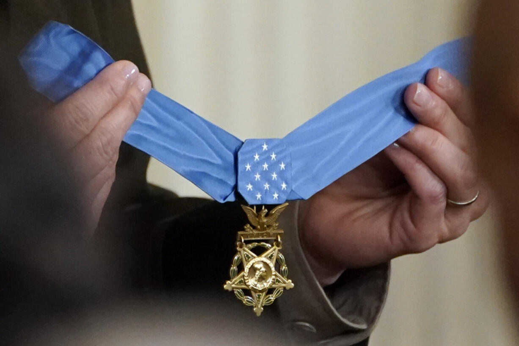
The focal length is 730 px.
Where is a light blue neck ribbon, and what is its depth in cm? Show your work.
Position in the image: (227, 153)
Edge pixels: (31, 84), (399, 137)
Size in the image = sqrt((399 - 31)^2 + (137 - 84)^2) = 372 px
True size: about 20.2 cm
Depth = focal length * true size / size in the image = 730 * 20.2 / 372 = 39.6 cm
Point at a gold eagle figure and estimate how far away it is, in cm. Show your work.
Position in the image: (262, 219)
Edge pixels: (245, 225), (287, 205)
Size in the image = sqrt((287 - 245)^2 + (225 - 205)^2) = 47 px
True size: about 2.6 cm
Depth = focal length * true size / size in the image = 730 * 2.6 / 47 = 40.4 cm
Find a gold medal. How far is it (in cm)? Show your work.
Position in the image: (261, 262)
Edge pixels: (256, 314), (264, 207)
Size in the image = sqrt((264 - 256)^2 + (314 - 207)^2) = 107 px
True size: about 5.9 cm
Depth = focal length * true size / size in the image = 730 * 5.9 / 107 = 40.3 cm
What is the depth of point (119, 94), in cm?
37.7
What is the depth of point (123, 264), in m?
0.452
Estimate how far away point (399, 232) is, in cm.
44.6
